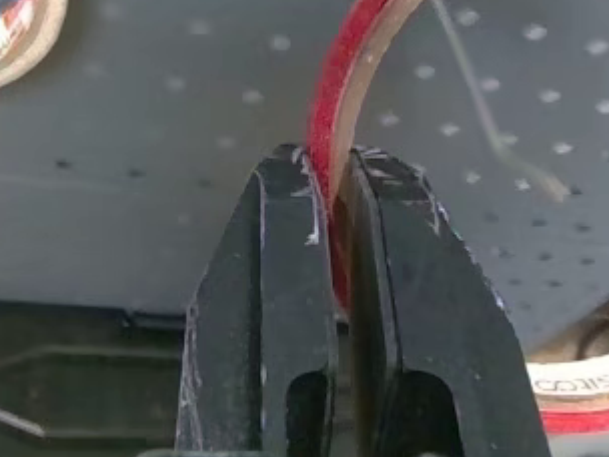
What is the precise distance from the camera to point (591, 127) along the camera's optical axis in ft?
0.953

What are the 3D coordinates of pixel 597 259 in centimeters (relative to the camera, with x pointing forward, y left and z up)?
(38.6, -13.8, -1.4)

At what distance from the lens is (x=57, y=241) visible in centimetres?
30.9

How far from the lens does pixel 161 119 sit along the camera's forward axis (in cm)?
25.2

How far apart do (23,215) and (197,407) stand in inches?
8.91

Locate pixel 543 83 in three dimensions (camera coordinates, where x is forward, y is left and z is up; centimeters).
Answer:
(26.4, -7.9, 4.8)

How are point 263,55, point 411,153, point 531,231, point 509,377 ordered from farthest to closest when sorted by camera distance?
point 531,231
point 411,153
point 263,55
point 509,377

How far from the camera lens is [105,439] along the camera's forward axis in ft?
1.120

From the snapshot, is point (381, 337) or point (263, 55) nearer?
point (381, 337)

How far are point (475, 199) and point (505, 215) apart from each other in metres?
0.023

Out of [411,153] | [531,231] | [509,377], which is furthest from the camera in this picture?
[531,231]

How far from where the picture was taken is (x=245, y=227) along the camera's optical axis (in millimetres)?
107

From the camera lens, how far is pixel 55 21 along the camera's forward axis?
0.186 metres

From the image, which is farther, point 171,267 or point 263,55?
point 171,267

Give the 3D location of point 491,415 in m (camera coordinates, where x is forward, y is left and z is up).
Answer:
(0.082, -0.018, -0.018)

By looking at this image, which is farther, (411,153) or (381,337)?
(411,153)

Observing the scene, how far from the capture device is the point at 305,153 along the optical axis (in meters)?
0.125

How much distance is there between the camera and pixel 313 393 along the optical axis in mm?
87

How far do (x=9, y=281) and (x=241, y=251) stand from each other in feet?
0.846

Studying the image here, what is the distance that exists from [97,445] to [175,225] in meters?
0.102

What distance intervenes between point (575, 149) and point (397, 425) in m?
0.238

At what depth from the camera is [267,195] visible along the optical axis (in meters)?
0.111

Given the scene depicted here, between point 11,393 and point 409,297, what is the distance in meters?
0.279
